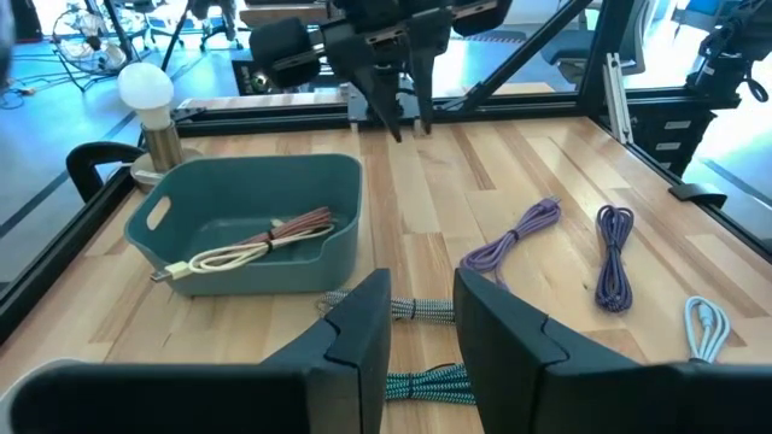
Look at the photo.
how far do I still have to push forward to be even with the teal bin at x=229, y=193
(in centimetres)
Around 33.4 centimetres to go.

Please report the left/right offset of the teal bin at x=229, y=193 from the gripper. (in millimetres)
193 millimetres to the left, more or less.

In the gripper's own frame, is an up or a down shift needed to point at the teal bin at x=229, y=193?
Move down.

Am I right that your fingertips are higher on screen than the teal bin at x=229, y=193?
No.

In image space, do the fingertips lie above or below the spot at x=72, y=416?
In the photo, the fingertips are above the spot at x=72, y=416.

